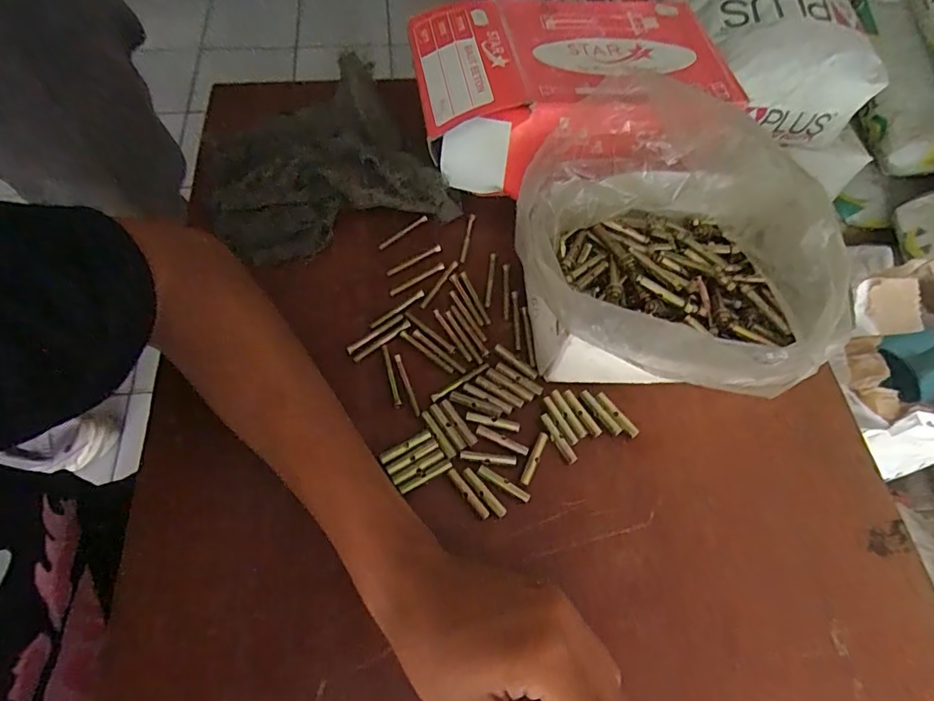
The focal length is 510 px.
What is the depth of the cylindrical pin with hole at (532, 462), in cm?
32.8
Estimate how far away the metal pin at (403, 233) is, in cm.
40.8
